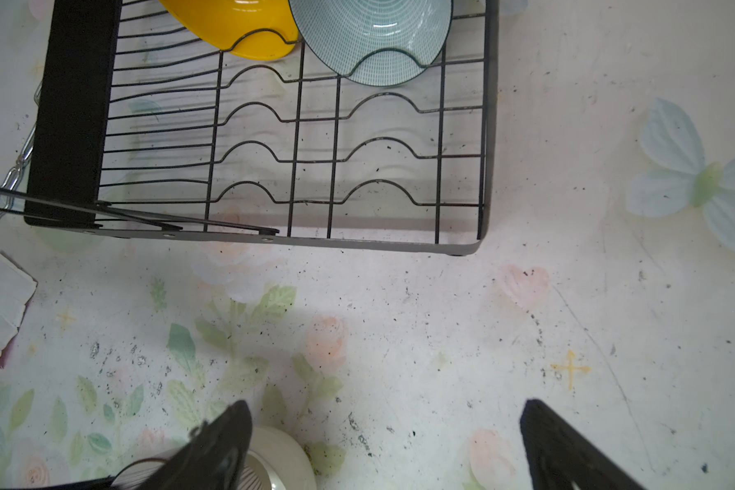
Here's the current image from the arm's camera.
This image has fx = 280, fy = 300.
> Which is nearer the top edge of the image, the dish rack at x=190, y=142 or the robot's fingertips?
the dish rack at x=190, y=142
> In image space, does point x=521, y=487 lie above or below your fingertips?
below
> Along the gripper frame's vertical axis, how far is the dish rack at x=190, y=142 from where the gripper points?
up 6 centimeters
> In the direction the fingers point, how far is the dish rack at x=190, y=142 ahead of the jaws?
26 centimeters
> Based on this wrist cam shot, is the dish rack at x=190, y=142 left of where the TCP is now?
yes
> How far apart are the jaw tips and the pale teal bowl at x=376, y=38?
26 centimeters
